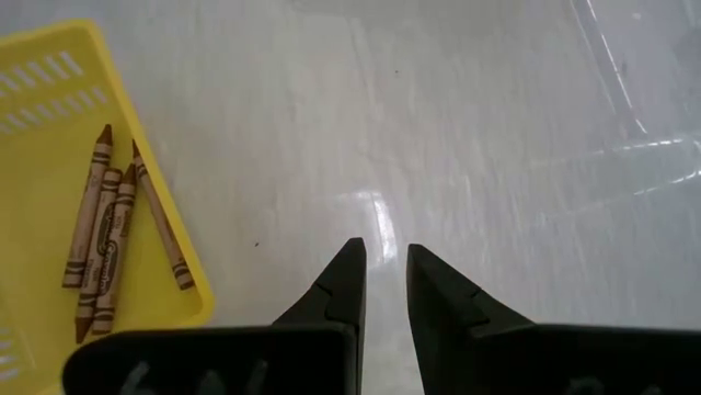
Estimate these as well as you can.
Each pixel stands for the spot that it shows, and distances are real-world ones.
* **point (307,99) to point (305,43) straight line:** 44 millimetres
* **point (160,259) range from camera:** 197 millimetres
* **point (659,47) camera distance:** 308 millimetres
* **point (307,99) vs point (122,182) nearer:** Point (122,182)
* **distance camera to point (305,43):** 250 millimetres
